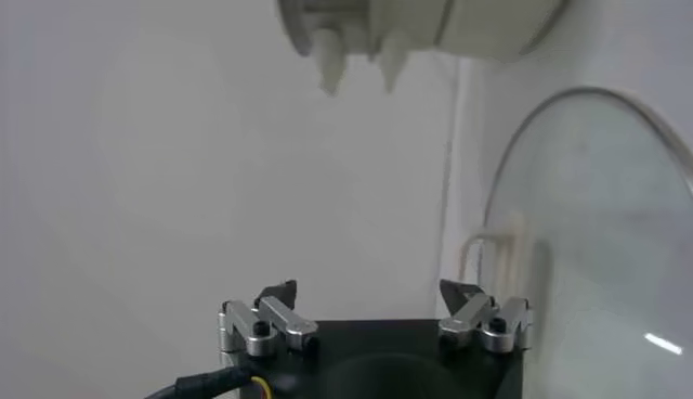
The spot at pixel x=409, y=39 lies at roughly 29.7 centimetres from the camera.
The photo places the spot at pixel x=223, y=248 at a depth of 69.2 centimetres.
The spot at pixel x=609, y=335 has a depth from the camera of 20.2 centimetres.
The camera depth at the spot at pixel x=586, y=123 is 24.0 centimetres.
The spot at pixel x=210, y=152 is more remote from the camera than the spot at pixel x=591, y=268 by 44.6 centimetres.
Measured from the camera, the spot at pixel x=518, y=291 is 32.3 centimetres away.
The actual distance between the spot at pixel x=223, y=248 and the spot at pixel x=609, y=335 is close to 63.0 centimetres.
